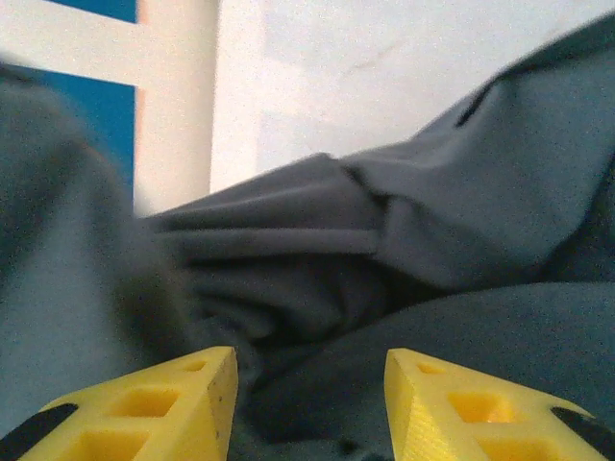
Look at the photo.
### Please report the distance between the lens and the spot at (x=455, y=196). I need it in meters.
Maybe 0.177m.

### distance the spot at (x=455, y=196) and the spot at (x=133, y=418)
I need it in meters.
Around 0.159m.

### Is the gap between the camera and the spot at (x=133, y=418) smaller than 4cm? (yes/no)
no

